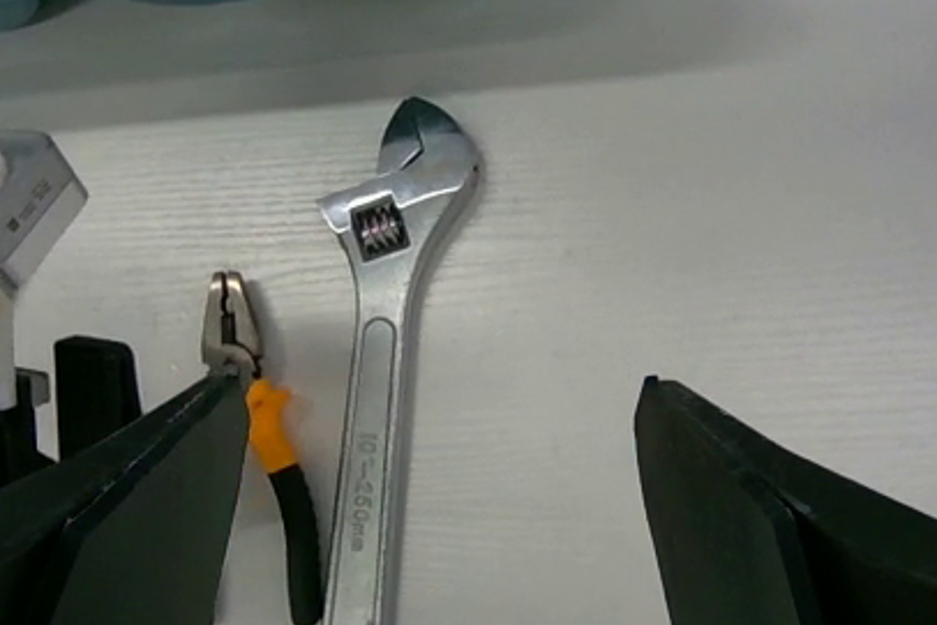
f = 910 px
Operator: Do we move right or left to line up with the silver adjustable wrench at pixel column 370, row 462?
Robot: left
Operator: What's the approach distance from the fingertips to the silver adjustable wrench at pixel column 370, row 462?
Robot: 3.5 inches
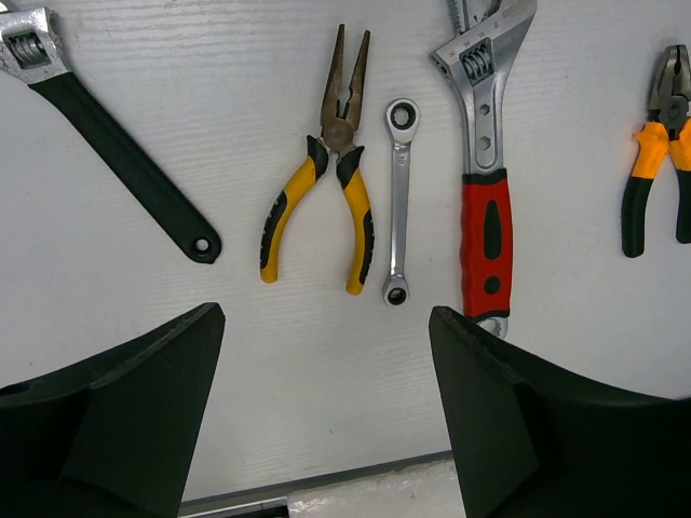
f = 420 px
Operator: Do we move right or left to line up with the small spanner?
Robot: right
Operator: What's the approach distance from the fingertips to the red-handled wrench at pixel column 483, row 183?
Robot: 5.1 inches
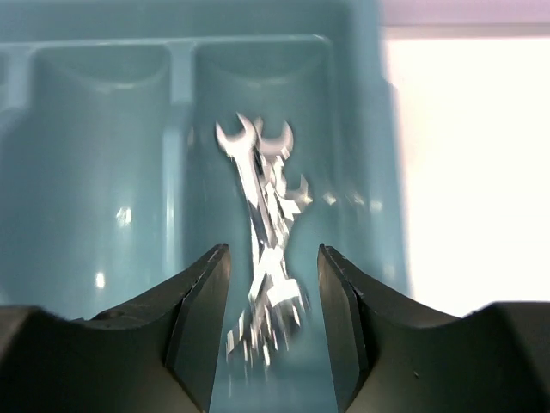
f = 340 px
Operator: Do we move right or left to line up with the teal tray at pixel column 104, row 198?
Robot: left
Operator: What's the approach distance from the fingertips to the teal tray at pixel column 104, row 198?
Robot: 4.4 inches
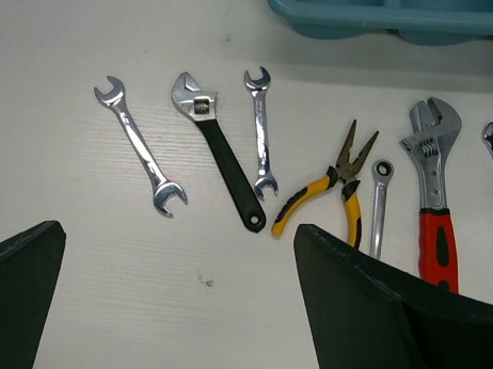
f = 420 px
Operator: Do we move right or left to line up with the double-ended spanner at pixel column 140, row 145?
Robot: left
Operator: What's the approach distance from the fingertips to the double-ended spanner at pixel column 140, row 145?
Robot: 9.4 inches
